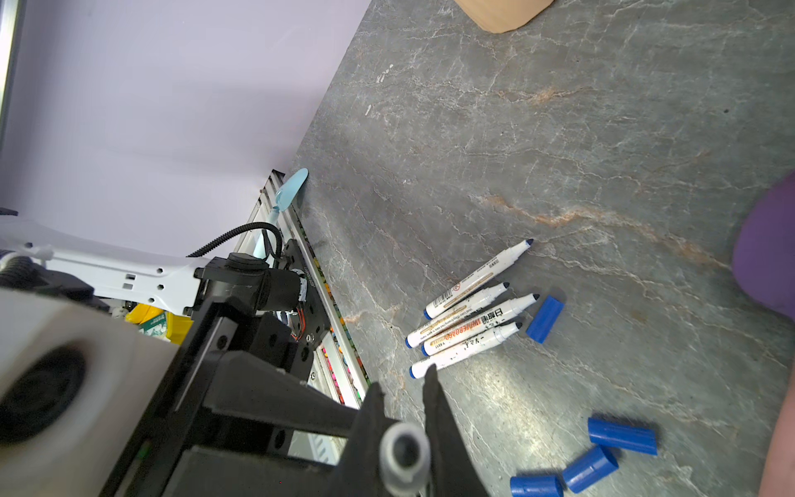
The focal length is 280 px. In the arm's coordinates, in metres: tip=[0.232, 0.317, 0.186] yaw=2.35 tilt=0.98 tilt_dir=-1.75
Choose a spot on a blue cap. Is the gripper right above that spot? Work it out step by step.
Blue cap: at (608, 433)
Going straight down, the gripper lands at: (542, 355)
Error right in the picture ≈ 0.037 m
Error up in the picture ≈ -0.041 m
Picture right, in the arm's axes = (cos(yaw), sin(yaw)) = (cos(2.35), sin(2.35)) = (-0.703, 0.711)
Picture up, in the arm's axes = (-sin(yaw), cos(yaw)) = (-0.711, -0.703)
Move = error right · picture right + error up · picture up = 0.037 · (-0.703, 0.711) + (-0.041) · (-0.711, -0.703) = (0.003, 0.055) m
New position = tip + move = (0.232, 0.317) + (0.003, 0.055) = (0.235, 0.372) m
Distance to move = √(0.003² + 0.055²) = 0.055 m
Lined up (within 0.02 m)? 0.055 ≥ 0.02, so no
